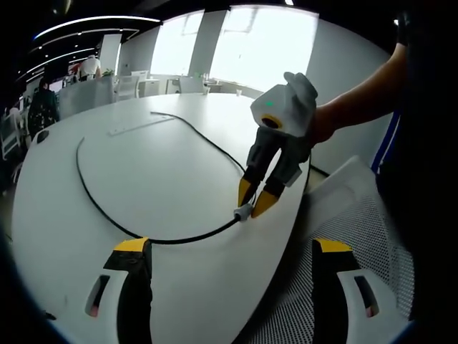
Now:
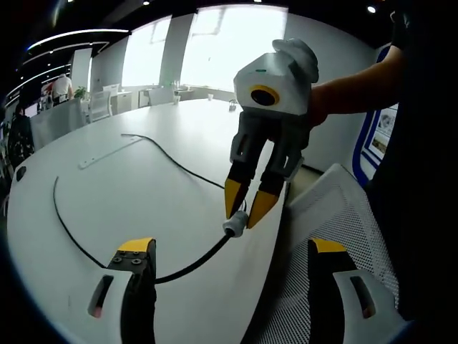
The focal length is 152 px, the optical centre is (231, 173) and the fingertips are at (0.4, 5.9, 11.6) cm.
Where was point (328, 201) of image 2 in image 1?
[347, 191]
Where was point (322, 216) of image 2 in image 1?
[340, 205]
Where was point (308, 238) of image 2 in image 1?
[324, 225]
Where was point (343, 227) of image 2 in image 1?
[361, 215]
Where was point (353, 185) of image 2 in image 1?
[372, 178]
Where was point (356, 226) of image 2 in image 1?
[372, 214]
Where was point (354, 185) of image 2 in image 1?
[372, 178]
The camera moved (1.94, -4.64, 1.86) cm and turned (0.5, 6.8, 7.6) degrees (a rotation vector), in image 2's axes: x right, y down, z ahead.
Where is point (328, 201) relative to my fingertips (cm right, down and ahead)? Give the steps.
Match in image 1: (347, 191)
Lens distortion: too large to triangulate
Estimated depth ~ 26.0 cm
Right of the camera ~ 19.9 cm
Down from the camera ~ 5.6 cm
From the fingertips = (right, down, depth) - fingertips = (19.9, 5.6, 26.0) - (0.4, 5.9, 11.6) = (19.5, -0.3, 14.4) cm
If I closed now, would that point be between the fingertips? no
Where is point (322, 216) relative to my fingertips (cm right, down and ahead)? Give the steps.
Match in image 1: (340, 205)
Lens distortion: too large to triangulate
Estimated depth ~ 25.3 cm
Right of the camera ~ 18.0 cm
Down from the camera ~ 8.5 cm
From the fingertips = (right, down, depth) - fingertips = (18.0, 8.5, 25.3) - (0.4, 5.9, 11.6) = (17.6, 2.6, 13.7) cm
If I closed now, would that point be between the fingertips? no
